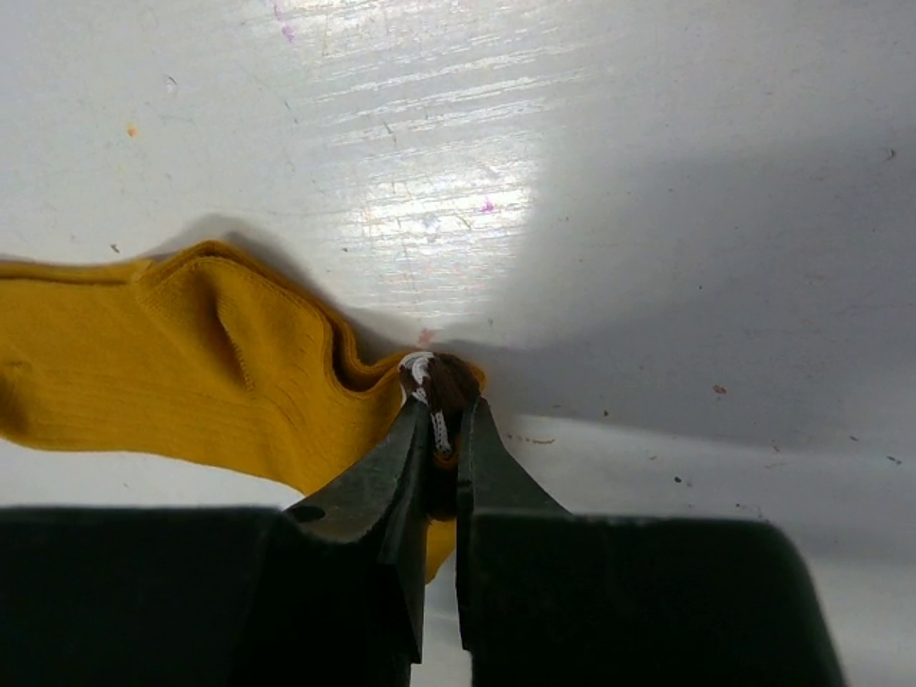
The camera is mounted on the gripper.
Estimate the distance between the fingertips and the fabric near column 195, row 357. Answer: 3.2 inches
